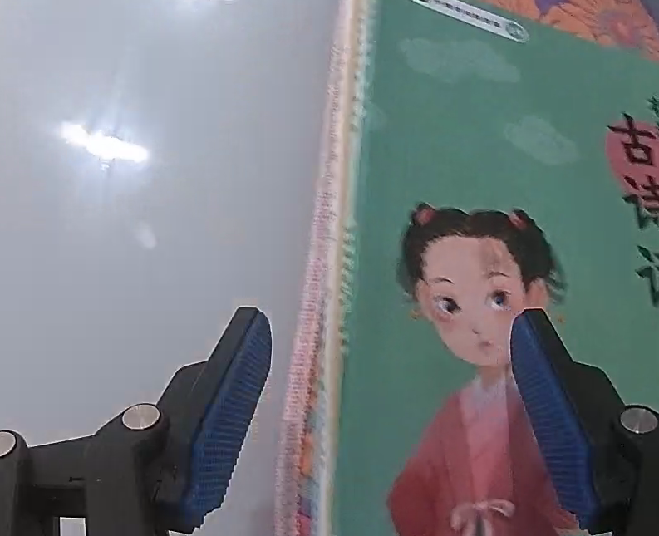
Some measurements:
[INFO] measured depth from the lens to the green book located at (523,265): 5.7 in
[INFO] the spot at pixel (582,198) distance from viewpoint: 6.2 in
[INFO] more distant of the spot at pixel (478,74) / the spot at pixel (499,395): The spot at pixel (478,74)
